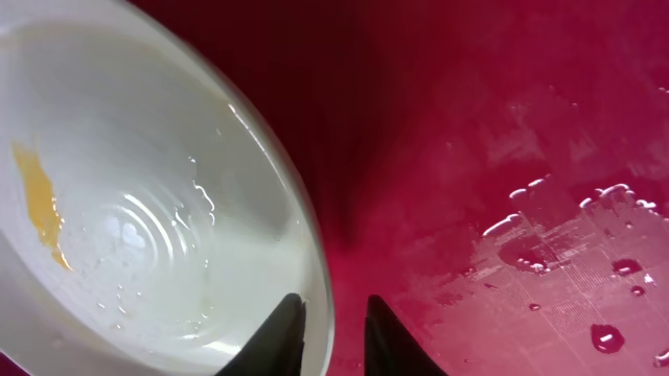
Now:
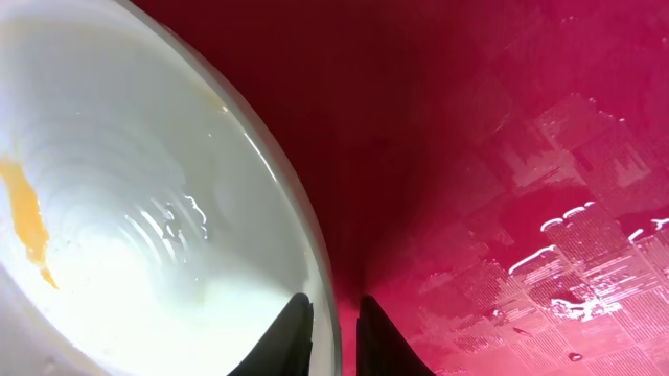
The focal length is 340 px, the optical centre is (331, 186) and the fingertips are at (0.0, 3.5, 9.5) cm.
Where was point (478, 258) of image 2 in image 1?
[455, 223]
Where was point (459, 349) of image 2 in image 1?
[438, 304]
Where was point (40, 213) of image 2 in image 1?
[53, 199]
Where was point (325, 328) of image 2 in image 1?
[320, 291]
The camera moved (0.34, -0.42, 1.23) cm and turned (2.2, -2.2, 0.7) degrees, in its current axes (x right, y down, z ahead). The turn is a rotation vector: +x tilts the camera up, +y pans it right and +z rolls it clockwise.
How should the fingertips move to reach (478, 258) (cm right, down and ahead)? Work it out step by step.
Match in image 1: (455, 223)
Lens distortion: small
With the camera's turn undone = (455, 223) rotated by (-2.2, 2.2, -0.7) degrees = (471, 235)
Parallax in y = 235 − 258 = -23 px
Pixels from centre = 235 − 186 = 49 px
Depth = (focal length × move down − pixels from centre × move ahead) ÷ parallax = (340 × (-0.42) − 49 × 1.23) ÷ (-23) = (-142.8 − 60.27) ÷ (-23) = -203.07 ÷ (-23) = 8.8 cm
Right of the camera = (x − centre x) × depth ÷ focal length = (478 − 331) × 8.8 ÷ 340 = 3.8 cm
Down from the camera = (y − centre y) × depth ÷ focal length = (258 − 186) × 8.8 ÷ 340 = 1.9 cm
From the fingertips = (right, down, depth) − fingertips = (3.8, 1.9, 8.8) − (0.0, 3.5, 9.5) = (3.8, -1.6, -0.7) cm
Would the fingertips close on that exact spot? maybe
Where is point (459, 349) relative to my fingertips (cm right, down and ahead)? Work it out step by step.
Match in image 1: (438, 304)
Lens distortion: small
With the camera's turn undone = (438, 304) rotated by (-2.2, 2.2, -0.7) degrees = (456, 319)
Parallax in y = 319 − 349 = -30 px
Pixels from centre = 319 − 186 = 133 px
Depth = (focal length × move down − pixels from centre × move ahead) ÷ parallax = (340 × (-0.42) − 133 × 1.23) ÷ (-30) = (-142.8 − 163.59) ÷ (-30) = -306.39 ÷ (-30) = 10.2 cm
Right of the camera = (x − centre x) × depth ÷ focal length = (459 − 331) × 10.2 ÷ 340 = 3.8 cm
Down from the camera = (y − centre y) × depth ÷ focal length = (349 − 186) × 10.2 ÷ 340 = 4.9 cm
From the fingertips = (right, down, depth) − fingertips = (3.8, 4.9, 10.2) − (0.0, 3.5, 9.5) = (3.8, 1.4, 0.7) cm
Would the fingertips close on that exact spot? maybe
